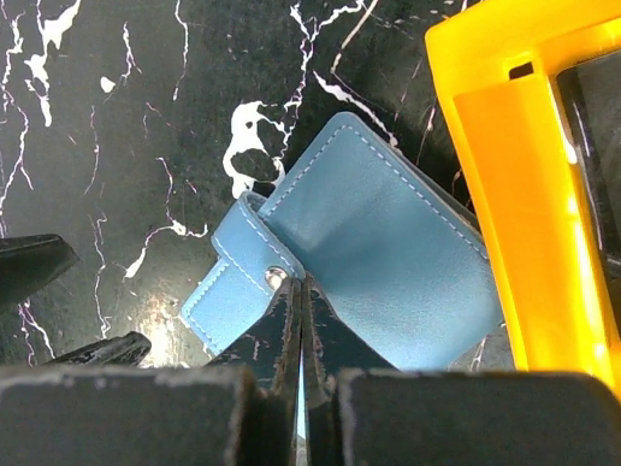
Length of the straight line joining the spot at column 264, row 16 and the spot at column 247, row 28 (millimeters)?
7 mm

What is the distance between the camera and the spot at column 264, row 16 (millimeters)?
142 mm

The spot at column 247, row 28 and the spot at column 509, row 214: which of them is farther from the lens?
The spot at column 247, row 28

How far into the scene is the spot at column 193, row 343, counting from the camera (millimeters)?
204 mm

